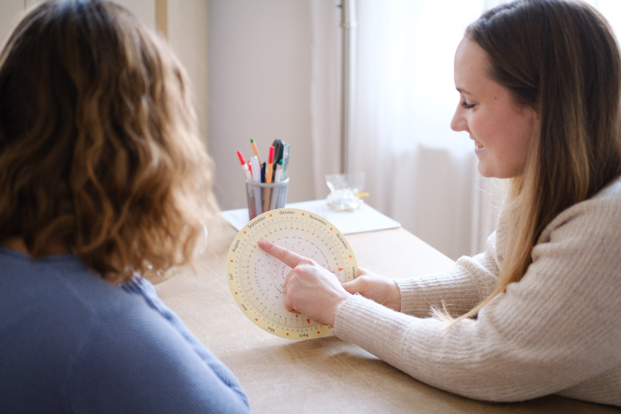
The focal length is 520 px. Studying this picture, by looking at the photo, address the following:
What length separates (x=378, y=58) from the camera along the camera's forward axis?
2273mm

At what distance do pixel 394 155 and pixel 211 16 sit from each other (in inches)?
44.9

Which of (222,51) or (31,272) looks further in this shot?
(222,51)

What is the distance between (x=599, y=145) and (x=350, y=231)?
74cm

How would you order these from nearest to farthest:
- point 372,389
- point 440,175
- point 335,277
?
point 372,389
point 335,277
point 440,175

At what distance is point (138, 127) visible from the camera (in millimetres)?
553

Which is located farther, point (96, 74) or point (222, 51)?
point (222, 51)

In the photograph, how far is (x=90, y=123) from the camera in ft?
1.71

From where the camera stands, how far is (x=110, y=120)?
0.54 m

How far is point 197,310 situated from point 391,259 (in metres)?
0.49

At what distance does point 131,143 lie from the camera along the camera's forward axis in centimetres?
55

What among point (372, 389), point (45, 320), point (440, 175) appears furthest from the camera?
point (440, 175)

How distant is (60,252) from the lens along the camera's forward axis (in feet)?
1.82

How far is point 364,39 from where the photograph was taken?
7.63ft

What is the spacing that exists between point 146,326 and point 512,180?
73 centimetres

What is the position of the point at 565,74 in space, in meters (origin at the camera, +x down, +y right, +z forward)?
(-0.19, 0.36, 0.74)

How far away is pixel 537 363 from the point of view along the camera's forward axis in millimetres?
661

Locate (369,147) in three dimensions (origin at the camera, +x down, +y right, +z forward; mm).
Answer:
(-276, 275, 2428)

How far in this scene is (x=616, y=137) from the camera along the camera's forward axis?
772 mm

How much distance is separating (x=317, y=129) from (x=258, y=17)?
0.61 m

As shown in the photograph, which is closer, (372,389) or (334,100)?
(372,389)

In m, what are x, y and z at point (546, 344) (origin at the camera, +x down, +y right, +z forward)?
(0.17, 0.30, 0.66)

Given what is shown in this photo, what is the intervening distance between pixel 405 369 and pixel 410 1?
1.68 metres
